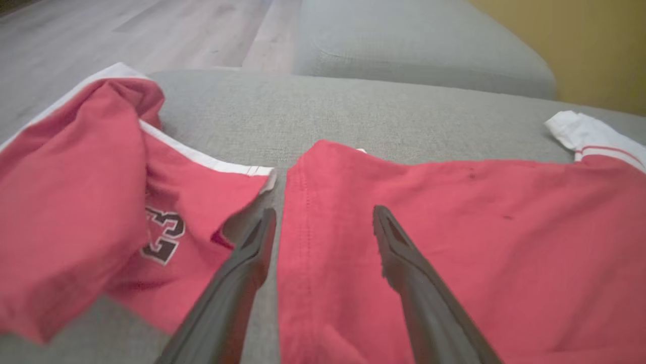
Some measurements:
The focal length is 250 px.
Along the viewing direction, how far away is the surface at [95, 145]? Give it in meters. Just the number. 0.138
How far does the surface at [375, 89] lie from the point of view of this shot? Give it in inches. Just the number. 11.4
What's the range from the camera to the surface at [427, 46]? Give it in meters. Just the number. 0.465
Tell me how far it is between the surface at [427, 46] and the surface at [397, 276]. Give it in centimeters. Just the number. 52.3
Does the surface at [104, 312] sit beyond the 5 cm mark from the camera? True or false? True
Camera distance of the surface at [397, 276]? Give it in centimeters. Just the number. 8.0
